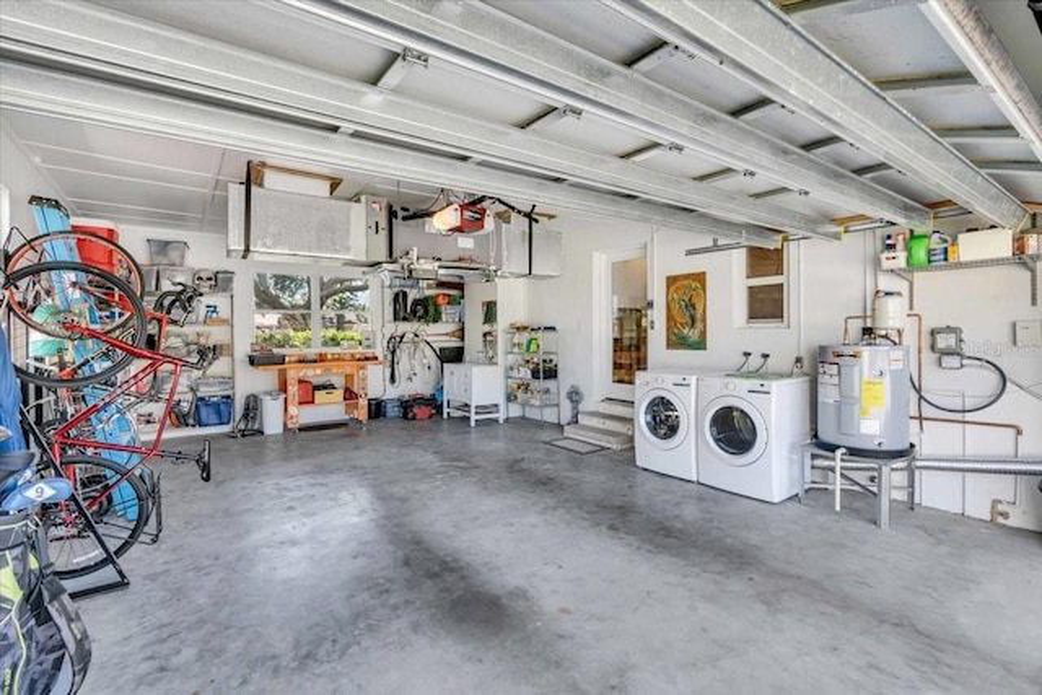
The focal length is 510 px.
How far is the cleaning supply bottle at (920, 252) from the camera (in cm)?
382.8
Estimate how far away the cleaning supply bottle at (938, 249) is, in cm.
375.8
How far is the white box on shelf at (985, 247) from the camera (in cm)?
353.5
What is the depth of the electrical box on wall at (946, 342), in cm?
385.9
